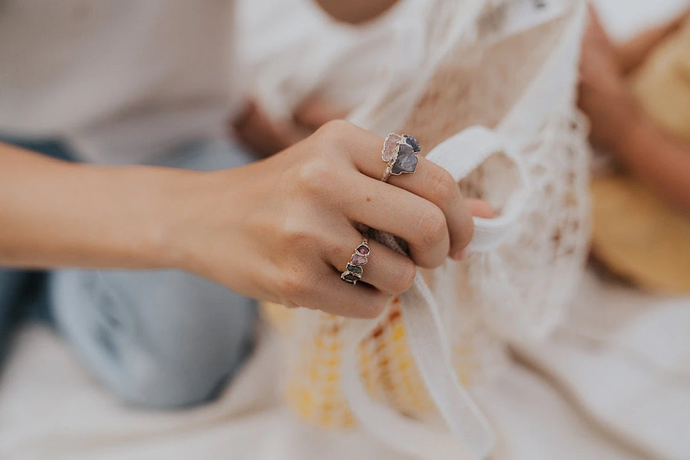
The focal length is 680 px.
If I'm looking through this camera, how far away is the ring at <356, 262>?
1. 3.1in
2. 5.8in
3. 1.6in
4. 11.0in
4

